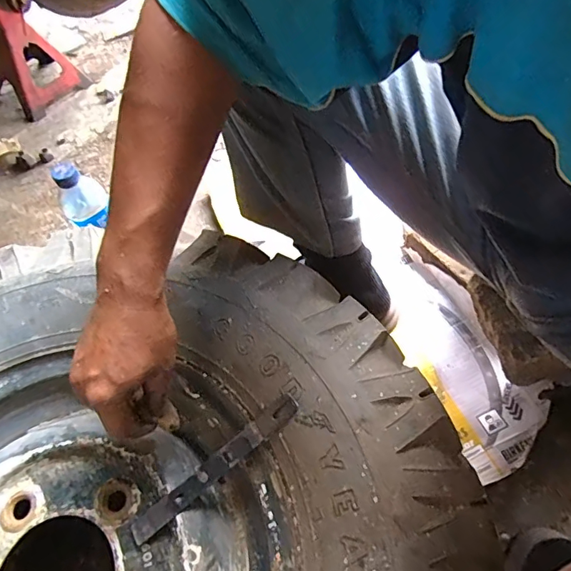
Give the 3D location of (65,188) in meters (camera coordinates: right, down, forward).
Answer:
(-0.288, -0.127, 0.619)

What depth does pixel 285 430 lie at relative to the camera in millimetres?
435

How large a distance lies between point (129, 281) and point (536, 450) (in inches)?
21.08

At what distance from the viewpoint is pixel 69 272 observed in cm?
53.9

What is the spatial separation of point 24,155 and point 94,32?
45.3cm

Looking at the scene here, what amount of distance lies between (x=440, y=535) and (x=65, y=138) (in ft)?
3.198

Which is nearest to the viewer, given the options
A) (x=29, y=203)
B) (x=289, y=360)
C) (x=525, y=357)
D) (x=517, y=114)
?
(x=517, y=114)

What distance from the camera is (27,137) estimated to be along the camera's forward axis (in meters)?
0.979

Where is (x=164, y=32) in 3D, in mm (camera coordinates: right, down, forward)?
(-81, -169, 316)

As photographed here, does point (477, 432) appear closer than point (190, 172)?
No

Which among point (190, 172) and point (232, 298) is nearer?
point (190, 172)

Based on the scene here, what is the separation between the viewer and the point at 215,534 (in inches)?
16.96

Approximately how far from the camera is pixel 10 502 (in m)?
0.460

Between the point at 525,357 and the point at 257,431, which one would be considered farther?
the point at 525,357

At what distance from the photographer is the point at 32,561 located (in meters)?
0.560

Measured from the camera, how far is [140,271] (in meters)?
0.349

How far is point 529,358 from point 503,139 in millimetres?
322

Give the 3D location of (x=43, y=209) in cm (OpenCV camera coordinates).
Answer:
(-44.9, -14.1, 87.6)

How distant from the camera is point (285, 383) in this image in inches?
17.75

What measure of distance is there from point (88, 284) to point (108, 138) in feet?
1.814

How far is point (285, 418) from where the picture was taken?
1.438ft

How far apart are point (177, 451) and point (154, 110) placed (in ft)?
1.044

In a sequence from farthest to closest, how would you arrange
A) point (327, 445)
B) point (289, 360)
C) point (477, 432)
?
1. point (477, 432)
2. point (289, 360)
3. point (327, 445)
